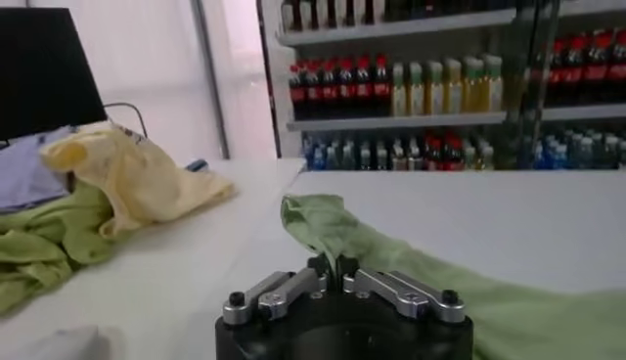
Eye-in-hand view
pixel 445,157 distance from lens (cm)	134.9
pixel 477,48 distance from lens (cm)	140.6
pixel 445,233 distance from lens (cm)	41.4
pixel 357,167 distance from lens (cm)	145.0
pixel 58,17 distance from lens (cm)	105.2
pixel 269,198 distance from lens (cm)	55.5
